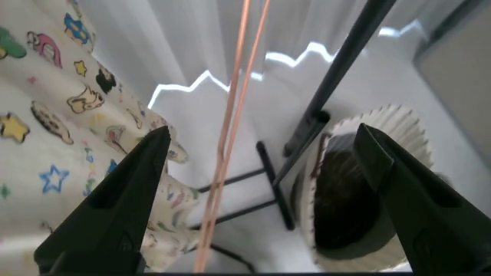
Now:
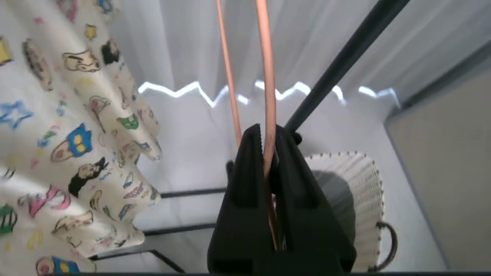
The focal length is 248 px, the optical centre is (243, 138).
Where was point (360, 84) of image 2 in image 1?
[380, 26]
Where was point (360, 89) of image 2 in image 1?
[381, 31]
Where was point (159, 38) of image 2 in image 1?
[159, 38]
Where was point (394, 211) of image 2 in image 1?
[442, 154]
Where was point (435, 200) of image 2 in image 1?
[488, 133]
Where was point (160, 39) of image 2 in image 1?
[160, 39]
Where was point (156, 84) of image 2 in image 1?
[168, 84]
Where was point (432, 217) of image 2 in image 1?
[487, 152]
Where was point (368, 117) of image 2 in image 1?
[394, 60]
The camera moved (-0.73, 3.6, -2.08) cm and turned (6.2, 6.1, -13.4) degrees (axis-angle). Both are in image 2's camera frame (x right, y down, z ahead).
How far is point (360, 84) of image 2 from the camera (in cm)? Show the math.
In image 1: (380, 26)
Lens distortion: small
Corrected for the turn = (380, 26) rotated by (-6.2, -6.1, 13.4) degrees = (361, 90)
Parallax in y = 90 - 84 = 6 px, too small to triangulate
Estimated depth: about 141.4 cm
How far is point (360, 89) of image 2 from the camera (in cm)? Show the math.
In image 1: (381, 31)
Lens distortion: small
Corrected for the turn = (381, 31) rotated by (-6.2, -6.1, 13.4) degrees = (361, 95)
Parallax in y = 95 - 89 = 6 px, too small to triangulate
Estimated depth: about 146.9 cm
